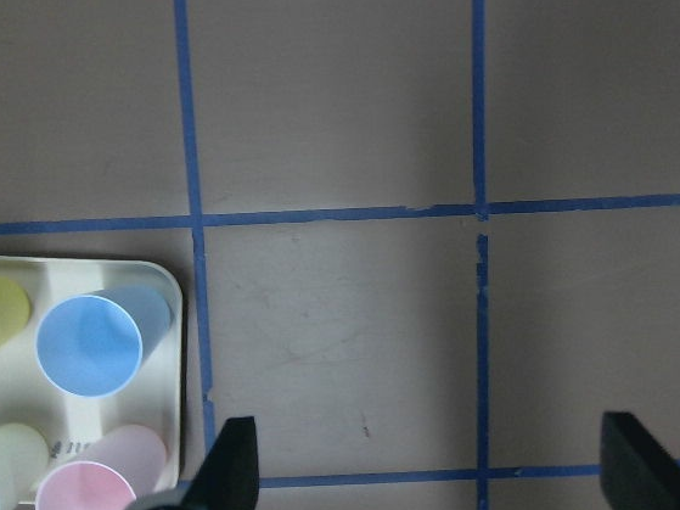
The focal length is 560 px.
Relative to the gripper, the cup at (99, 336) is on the left.
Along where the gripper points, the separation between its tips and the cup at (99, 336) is 28.7 cm.
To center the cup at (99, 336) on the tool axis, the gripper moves 24.3 cm left and 6.7 cm down.
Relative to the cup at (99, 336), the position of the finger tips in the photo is lower.
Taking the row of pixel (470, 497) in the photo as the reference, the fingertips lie above it.
